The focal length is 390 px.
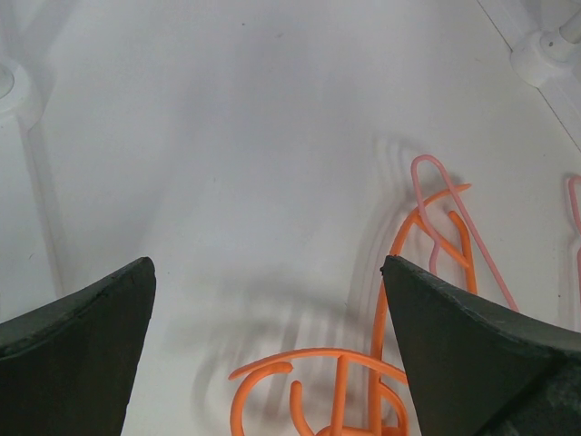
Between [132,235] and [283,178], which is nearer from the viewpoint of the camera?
[132,235]

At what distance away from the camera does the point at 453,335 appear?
95 mm

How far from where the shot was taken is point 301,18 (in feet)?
1.281

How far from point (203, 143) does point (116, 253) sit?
0.356 ft

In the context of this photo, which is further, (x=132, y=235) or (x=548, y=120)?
(x=548, y=120)

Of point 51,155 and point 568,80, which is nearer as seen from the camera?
point 51,155

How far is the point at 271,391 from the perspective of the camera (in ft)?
0.811

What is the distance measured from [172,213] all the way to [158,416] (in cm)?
13.1

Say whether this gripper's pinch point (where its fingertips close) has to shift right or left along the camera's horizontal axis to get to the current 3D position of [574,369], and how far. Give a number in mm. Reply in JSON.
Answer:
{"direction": "right", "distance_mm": 50}

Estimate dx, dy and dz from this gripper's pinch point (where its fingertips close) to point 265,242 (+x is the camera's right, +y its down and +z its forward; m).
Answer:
(-0.010, -0.001, 0.137)

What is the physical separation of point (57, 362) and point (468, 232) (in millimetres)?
324

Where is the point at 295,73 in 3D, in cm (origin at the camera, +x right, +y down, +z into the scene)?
(0.4, -13.3, 35.9)

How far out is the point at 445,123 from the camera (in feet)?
1.243

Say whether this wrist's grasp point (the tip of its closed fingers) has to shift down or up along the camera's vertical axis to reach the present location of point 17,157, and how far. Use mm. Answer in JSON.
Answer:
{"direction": "up", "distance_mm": 58}

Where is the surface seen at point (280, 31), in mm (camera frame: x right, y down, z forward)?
(-11, -180, 375)

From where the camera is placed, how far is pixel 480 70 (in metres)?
0.423

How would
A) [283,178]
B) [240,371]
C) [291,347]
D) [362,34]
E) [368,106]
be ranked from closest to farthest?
[240,371] → [291,347] → [283,178] → [368,106] → [362,34]

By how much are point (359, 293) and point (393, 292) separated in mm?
152

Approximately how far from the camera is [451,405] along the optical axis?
3.79 inches

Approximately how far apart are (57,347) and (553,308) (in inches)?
14.30

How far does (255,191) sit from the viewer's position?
301 millimetres

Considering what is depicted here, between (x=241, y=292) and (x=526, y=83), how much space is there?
387mm

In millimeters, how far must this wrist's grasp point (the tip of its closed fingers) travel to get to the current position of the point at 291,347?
131

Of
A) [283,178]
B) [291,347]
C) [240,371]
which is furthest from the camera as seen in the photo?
[283,178]

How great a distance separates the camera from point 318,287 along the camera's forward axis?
0.283m

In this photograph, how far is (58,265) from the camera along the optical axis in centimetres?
24.5

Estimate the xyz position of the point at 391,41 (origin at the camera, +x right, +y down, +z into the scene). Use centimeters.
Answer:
(10.4, -18.3, 40.8)
